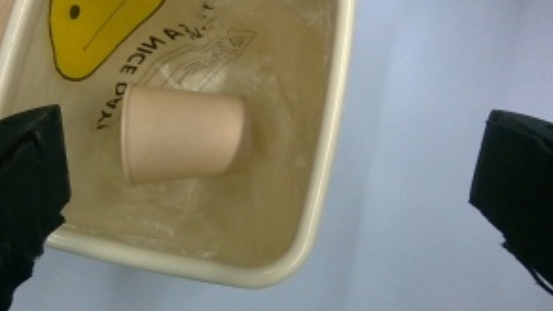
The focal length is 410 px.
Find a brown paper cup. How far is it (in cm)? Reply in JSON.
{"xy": [180, 135], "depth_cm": 25.8}
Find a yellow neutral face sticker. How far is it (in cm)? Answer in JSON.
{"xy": [99, 10], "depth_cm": 24.4}
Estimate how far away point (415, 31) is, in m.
0.334
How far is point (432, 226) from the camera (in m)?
0.310
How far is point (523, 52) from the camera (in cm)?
32.8
